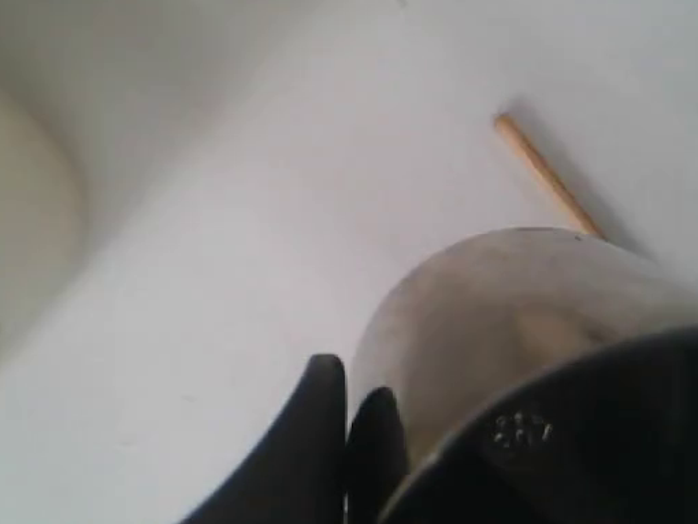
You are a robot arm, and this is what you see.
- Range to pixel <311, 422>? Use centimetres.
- 9.3 centimeters
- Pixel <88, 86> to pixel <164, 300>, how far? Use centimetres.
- 9.8 centimeters
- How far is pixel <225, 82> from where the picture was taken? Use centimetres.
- 28.2 centimeters
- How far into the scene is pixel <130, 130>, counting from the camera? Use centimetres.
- 28.4 centimeters
